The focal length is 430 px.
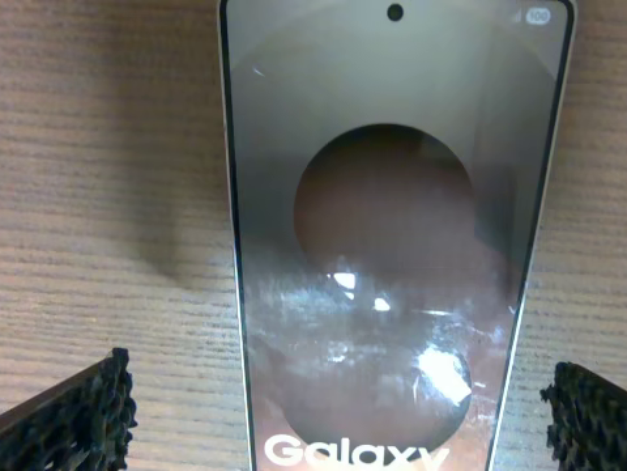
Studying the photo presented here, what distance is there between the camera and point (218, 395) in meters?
0.141

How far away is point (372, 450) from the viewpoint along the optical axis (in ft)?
0.429

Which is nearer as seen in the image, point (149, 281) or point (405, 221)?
point (405, 221)

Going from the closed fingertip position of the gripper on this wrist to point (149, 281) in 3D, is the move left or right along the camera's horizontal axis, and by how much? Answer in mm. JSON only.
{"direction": "left", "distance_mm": 56}

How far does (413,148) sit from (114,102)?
77mm

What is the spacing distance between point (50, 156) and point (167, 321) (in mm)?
56

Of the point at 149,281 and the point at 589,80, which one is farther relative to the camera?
the point at 149,281

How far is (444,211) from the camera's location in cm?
10.4

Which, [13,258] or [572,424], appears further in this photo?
[13,258]

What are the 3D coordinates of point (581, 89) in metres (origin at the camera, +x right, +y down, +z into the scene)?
(0.067, -0.037, 0.100)

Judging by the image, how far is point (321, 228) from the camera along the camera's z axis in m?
0.108

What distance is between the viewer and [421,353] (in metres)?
0.117

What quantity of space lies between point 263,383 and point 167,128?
0.076 meters

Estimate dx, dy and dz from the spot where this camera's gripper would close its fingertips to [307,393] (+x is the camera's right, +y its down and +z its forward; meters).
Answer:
(-0.009, 0.013, 0.031)

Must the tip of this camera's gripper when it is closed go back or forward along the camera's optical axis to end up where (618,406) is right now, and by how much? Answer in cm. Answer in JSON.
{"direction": "back", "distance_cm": 2.5}

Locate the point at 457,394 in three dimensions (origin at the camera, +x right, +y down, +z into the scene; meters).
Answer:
(0.042, 0.047, 0.121)

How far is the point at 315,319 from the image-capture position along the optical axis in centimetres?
11.7

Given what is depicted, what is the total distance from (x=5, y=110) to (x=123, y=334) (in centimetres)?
6.9

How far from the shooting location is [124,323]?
0.442ft

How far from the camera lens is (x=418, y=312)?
4.45 inches

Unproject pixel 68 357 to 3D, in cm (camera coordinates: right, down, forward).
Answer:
(-7.7, 3.9, 14.1)

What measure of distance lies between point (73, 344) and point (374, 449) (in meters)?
0.099

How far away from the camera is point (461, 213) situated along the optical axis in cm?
10.3

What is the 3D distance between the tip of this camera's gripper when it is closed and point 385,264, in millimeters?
32

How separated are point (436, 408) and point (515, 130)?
3.22 inches
